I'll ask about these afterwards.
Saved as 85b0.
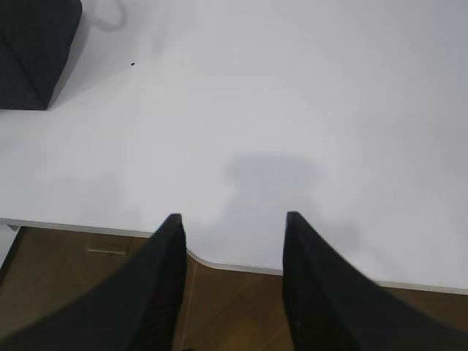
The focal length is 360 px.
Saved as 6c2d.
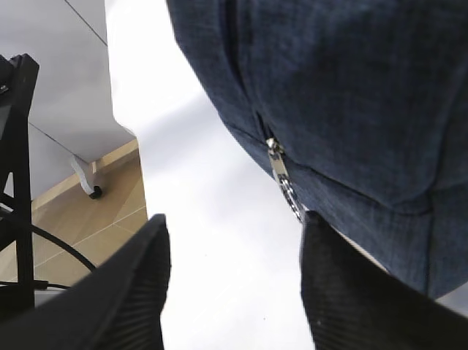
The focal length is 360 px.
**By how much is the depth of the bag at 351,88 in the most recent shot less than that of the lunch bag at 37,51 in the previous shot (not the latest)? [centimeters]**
35.6 cm

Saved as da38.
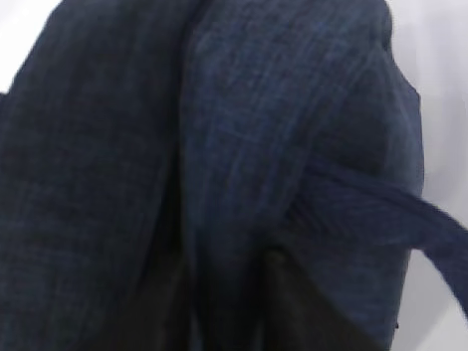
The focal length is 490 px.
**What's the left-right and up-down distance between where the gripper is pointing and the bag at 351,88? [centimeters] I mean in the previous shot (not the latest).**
right: 2.4 cm, then up: 5.6 cm

